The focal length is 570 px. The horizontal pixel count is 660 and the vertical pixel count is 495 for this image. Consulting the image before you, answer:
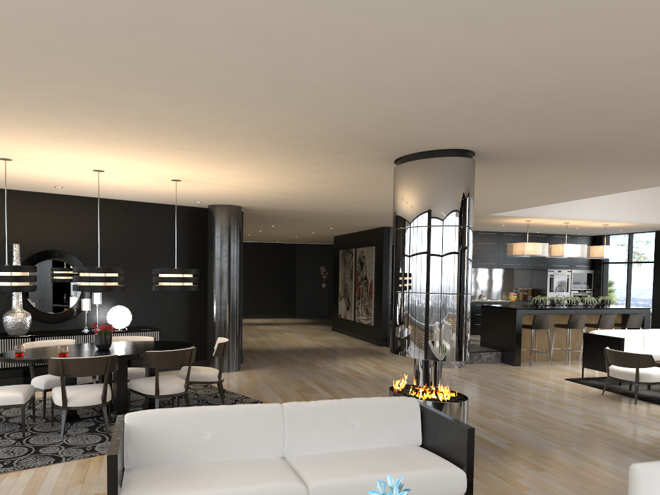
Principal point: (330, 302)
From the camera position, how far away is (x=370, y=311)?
1357cm

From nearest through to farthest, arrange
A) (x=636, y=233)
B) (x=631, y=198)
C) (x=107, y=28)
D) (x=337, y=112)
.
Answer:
(x=107, y=28), (x=337, y=112), (x=631, y=198), (x=636, y=233)

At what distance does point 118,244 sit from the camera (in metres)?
8.78

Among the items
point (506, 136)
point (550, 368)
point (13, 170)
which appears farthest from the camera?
point (550, 368)

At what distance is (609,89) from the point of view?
3.30 m

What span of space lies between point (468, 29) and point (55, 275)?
7.36 meters

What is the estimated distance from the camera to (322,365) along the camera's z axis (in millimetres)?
10256

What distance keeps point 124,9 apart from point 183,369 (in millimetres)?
5156

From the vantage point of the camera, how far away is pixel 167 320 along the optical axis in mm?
9357

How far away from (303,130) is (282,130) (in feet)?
0.54

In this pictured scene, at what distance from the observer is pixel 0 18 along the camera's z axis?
2.48m

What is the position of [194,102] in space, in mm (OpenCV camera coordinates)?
(-873, -1289, 3680)

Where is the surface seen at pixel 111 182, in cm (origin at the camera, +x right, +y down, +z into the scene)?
(-270, -148, 704)

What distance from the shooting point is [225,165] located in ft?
19.2

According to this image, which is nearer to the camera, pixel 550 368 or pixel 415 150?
pixel 415 150

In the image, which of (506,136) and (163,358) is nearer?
(506,136)

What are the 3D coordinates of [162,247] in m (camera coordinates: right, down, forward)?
(-2.72, -0.89, 9.23)

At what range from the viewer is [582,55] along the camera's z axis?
2.79 metres

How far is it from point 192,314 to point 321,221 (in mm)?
3655

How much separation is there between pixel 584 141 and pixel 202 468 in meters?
3.79

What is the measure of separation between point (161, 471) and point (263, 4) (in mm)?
2480

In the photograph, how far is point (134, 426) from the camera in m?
3.36
